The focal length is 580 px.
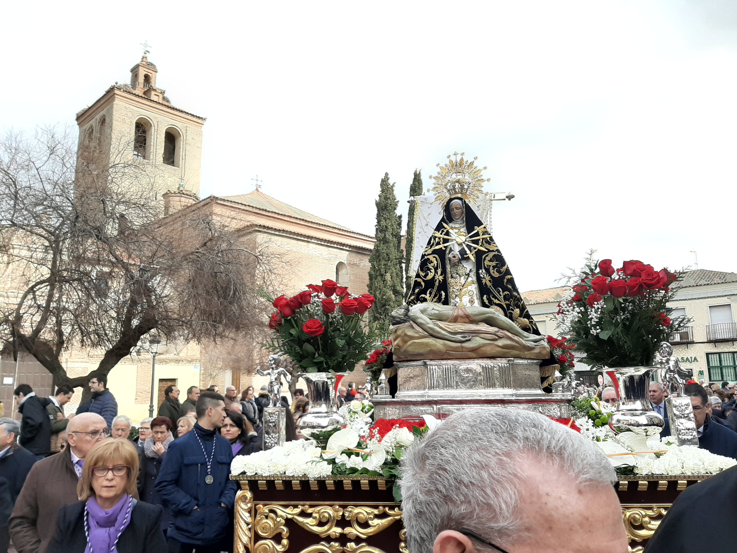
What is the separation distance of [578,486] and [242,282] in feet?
40.6

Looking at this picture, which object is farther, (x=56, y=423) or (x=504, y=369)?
(x=56, y=423)

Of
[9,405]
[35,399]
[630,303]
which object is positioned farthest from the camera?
[9,405]

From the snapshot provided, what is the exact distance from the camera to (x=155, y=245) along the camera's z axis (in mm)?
12109

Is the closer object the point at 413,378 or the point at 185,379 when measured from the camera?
the point at 413,378

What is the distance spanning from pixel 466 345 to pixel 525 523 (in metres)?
5.28

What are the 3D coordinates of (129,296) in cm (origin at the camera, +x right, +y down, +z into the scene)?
(-467, 39, 1136)

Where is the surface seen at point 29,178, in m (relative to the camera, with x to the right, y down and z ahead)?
(-6.65, -1.92, 11.41)

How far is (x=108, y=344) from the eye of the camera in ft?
40.1

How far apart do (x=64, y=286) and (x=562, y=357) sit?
8977 mm

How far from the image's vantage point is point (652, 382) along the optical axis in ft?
23.1

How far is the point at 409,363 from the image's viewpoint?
21.4 feet

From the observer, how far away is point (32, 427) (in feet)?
26.0

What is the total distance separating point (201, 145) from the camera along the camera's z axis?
3781 centimetres

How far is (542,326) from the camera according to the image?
37000 millimetres

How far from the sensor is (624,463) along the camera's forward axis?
13.0 ft

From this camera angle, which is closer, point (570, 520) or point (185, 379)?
point (570, 520)

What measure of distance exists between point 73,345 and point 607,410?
11.2 m

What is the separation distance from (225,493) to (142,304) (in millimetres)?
7557

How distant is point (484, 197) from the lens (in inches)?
316

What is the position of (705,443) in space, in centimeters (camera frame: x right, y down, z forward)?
(328, 163, 566)

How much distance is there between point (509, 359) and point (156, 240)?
8341 mm

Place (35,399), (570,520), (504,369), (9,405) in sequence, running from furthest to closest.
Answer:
(9,405) → (35,399) → (504,369) → (570,520)
